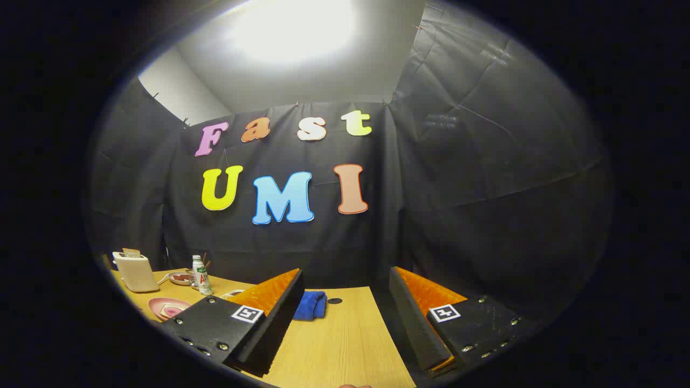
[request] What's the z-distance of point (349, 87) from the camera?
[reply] Roughly 2.123 metres from the viewpoint.
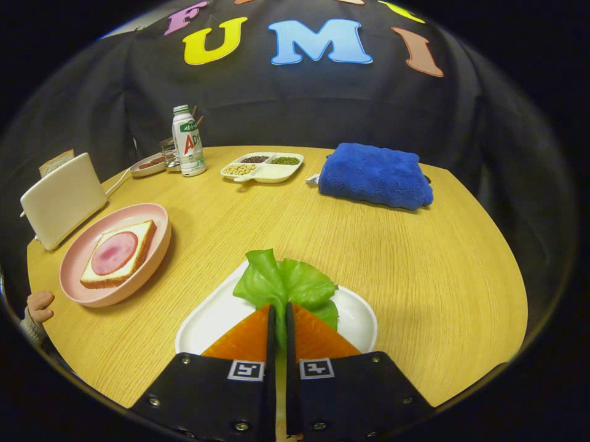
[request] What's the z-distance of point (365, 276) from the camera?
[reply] Roughly 0.190 metres from the viewpoint.
